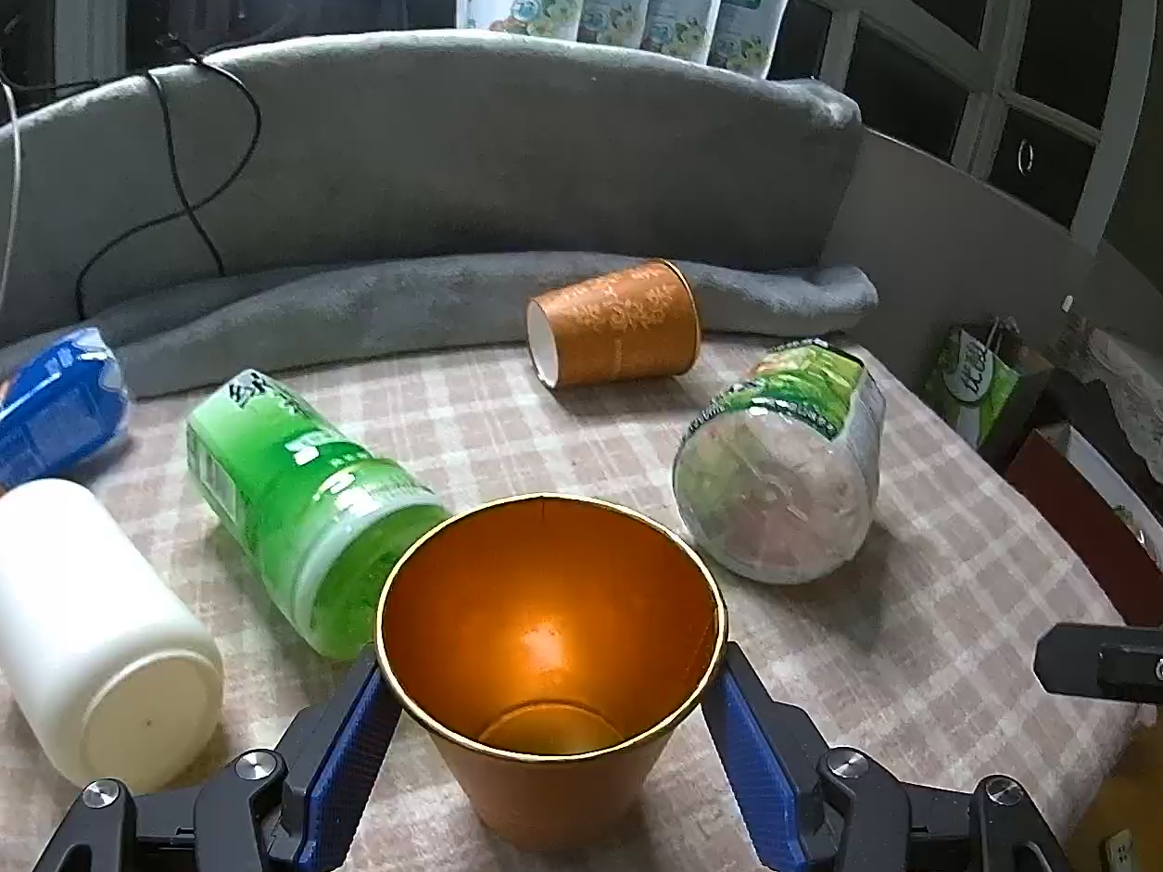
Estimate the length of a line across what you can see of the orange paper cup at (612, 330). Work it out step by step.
Physical span ~ 6.0 cm
Endpoints: (599, 276), (625, 379)
Apparent span = sqrt((625 - 599)**2 + (379 - 276)**2) = 106 px
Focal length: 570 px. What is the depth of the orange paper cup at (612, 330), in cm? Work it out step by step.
Distance from the camera = focal length * physical span / apparent span = 570 * 6.0 / 106 = 32.3 cm
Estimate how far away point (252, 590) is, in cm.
21.0
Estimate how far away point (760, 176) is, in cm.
37.7
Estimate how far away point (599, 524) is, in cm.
14.0
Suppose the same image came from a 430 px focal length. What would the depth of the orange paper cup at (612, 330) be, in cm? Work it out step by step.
Distance from the camera = focal length * physical span / apparent span = 430 * 6.0 / 106 = 24.3 cm
